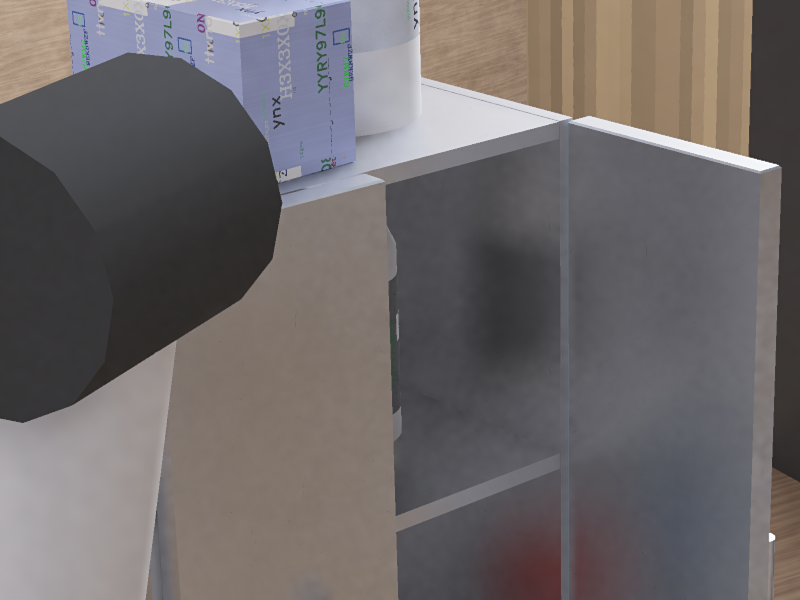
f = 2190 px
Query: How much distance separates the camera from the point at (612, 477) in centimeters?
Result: 108.5
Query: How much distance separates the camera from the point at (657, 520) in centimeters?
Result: 106.7
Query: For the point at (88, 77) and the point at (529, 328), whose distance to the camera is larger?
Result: point at (529, 328)
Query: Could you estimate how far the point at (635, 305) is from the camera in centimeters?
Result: 104.2
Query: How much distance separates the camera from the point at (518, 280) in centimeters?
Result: 109.8
